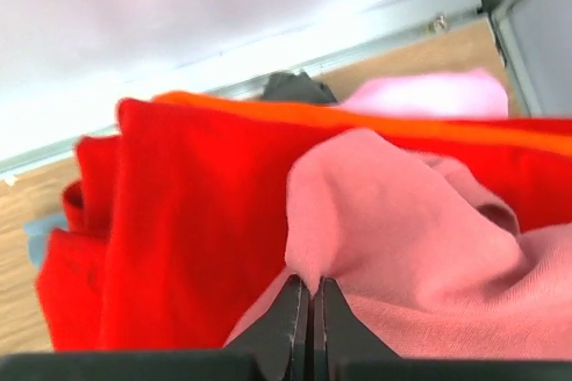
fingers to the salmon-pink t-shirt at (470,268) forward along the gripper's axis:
0.6 cm
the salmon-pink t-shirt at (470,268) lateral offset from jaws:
5.2 cm to the right
